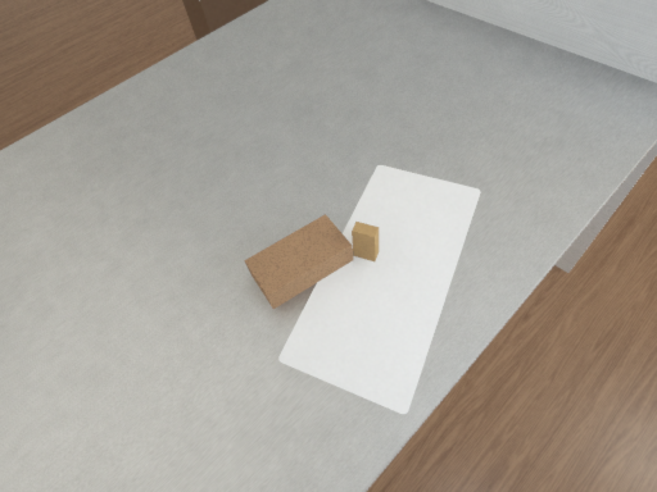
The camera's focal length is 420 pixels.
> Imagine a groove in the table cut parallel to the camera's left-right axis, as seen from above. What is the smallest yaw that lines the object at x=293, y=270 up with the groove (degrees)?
33 deg
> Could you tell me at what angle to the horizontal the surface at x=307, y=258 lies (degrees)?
0 deg
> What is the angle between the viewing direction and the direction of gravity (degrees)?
34 deg
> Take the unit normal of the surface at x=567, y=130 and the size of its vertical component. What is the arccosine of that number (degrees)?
0 deg
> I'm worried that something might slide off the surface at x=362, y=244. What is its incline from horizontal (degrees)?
90 deg
